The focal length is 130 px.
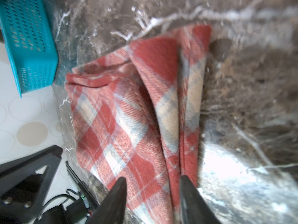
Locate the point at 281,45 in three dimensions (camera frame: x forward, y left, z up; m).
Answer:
(0.072, -0.080, 0.037)

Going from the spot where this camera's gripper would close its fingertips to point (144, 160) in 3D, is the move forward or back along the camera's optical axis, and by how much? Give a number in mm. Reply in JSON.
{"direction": "forward", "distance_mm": 42}

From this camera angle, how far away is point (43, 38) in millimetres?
378

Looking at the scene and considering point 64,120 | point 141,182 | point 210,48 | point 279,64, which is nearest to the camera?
point 279,64

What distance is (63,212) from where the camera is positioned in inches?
16.15

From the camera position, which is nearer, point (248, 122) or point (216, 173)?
point (248, 122)

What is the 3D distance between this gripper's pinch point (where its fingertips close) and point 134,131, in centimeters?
4.4

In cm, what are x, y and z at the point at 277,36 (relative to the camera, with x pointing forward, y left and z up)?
(7.2, -7.8, 4.3)

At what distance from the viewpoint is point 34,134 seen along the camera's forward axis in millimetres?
597

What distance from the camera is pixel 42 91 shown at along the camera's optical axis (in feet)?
1.986

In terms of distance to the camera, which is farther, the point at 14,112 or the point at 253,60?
the point at 14,112

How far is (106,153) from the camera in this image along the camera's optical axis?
0.206 meters

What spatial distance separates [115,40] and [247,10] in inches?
6.24

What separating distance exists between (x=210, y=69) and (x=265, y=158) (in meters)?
0.074

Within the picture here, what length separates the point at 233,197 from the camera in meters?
0.108

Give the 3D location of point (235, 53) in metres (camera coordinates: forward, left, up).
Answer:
(0.088, -0.063, 0.039)

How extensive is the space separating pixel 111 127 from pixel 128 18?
0.135 m

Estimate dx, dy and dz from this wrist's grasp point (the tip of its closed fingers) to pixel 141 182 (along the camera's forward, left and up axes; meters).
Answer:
(0.060, 0.012, -0.030)

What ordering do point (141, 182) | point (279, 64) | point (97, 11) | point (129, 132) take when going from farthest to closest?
point (97, 11) → point (141, 182) → point (129, 132) → point (279, 64)

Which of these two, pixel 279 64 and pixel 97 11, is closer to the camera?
pixel 279 64

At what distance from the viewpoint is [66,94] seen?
0.420 metres

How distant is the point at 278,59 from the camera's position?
74 millimetres

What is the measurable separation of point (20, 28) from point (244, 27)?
0.495 meters

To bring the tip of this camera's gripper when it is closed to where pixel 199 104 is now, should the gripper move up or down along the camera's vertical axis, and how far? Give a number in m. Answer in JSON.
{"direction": "up", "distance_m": 0.056}

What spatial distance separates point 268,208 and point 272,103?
7.5 cm

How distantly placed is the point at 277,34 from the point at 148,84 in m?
0.086

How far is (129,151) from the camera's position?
161 mm
